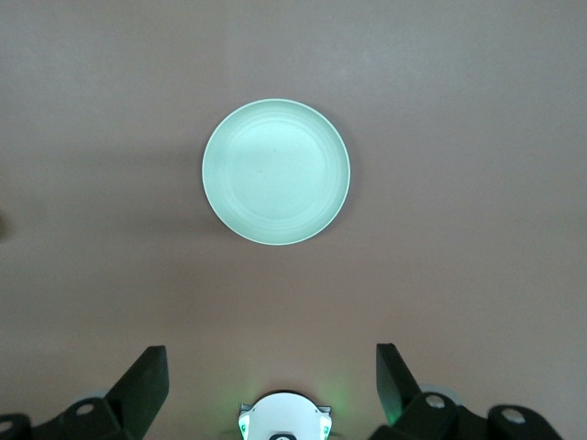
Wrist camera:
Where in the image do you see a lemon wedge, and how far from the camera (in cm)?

Not in frame

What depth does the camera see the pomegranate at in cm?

Not found

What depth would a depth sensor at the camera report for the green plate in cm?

56 cm

